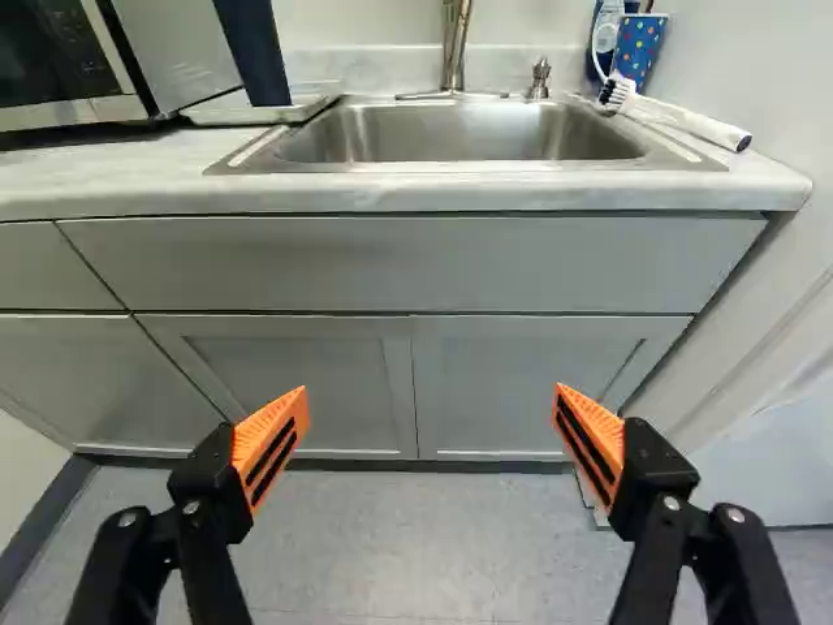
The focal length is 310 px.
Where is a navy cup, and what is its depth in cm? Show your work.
Position in the image: (254, 50)
Edges: (233, 56), (279, 46)
Size in the image = √((279 − 233)² + (56 − 46)²) = 47 px
Actual size ≈ 7.7 cm
Distance from the camera = focal length × actual size / size in the image = 310 × 7.7 / 47 = 50.8 cm
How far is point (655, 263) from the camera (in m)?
0.413
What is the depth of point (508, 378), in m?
0.606
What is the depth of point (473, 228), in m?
0.381
